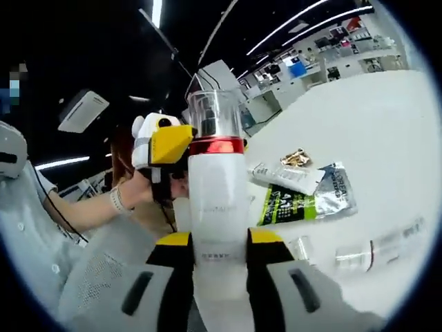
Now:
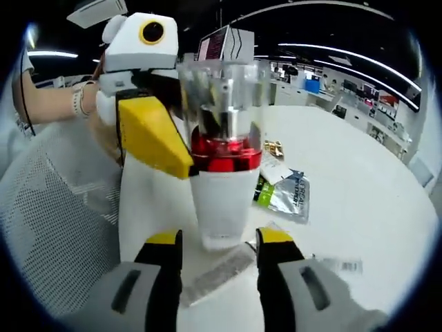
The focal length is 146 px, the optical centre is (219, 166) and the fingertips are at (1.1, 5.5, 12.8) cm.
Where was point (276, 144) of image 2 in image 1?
[299, 152]
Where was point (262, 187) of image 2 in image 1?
[303, 202]
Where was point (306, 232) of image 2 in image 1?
[358, 221]
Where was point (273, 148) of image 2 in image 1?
[298, 158]
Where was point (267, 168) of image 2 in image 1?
[300, 181]
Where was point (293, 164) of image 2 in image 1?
[322, 162]
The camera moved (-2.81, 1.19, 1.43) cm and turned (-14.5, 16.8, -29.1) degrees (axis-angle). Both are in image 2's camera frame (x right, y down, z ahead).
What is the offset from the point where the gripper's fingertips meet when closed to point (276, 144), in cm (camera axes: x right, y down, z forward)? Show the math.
Same point in image 1: (299, 152)
Lens distortion: too large to triangulate
Depth by eye ≈ 32.0 cm
Right of the camera ≈ 13.3 cm
Down from the camera ≈ -4.9 cm
Offset = (right, down, depth) - fingertips = (13.3, -4.9, 32.0) - (1.1, 5.5, 12.8) = (12.2, -10.4, 19.2) cm
If I closed now, would that point be between the fingertips? no
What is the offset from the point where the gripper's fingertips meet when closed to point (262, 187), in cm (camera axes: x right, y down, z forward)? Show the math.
Same point in image 1: (303, 202)
Lens distortion: too large to triangulate
Depth by eye ≈ 21.5 cm
Right of the camera ≈ 6.5 cm
Down from the camera ≈ 3.3 cm
Offset = (right, down, depth) - fingertips = (6.5, 3.3, 21.5) - (1.1, 5.5, 12.8) = (5.4, -2.2, 8.7) cm
If I closed now, would that point be between the fingertips? no
